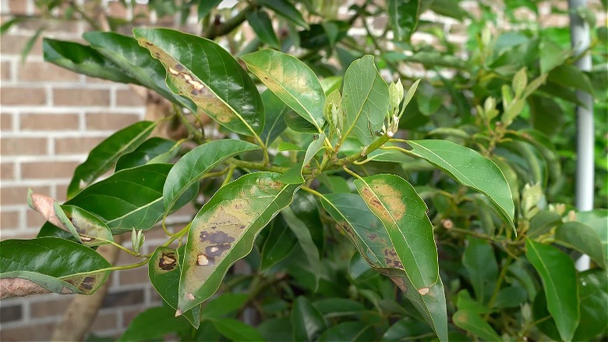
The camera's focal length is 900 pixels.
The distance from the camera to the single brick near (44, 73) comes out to 2.87 meters.
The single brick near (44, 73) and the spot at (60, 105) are 0.11 meters apart.
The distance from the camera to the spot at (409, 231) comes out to 1.36 meters.
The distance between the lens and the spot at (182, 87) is 1.47 meters.
